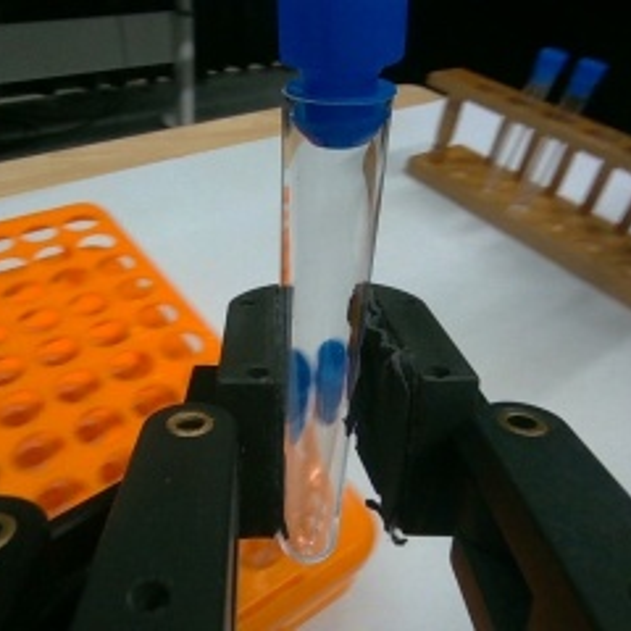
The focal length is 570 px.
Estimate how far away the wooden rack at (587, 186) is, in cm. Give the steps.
Actual span ≈ 9.1 cm
Edges: (557, 262), (611, 130)
Span in the image = √((611 − 557)² + (262 − 130)²) = 143 px
Depth = focal length × actual span / span in the image = 570 × 9.1 / 143 = 36.3 cm
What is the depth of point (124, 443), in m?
0.203
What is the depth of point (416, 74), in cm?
140.5
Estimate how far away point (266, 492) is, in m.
0.083
